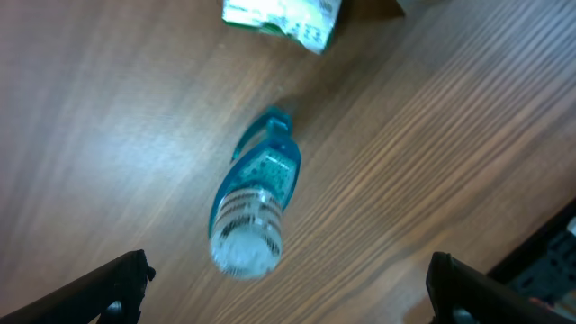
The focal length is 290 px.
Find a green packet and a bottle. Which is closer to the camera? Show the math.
Green packet: at (299, 19), depth ≈ 22.3 cm
Bottle: at (255, 193), depth ≈ 14.1 cm
Depths: 14.1 < 22.3
Closer to the camera: bottle
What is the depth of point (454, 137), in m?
0.295
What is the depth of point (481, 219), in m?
0.331
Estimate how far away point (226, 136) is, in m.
0.285
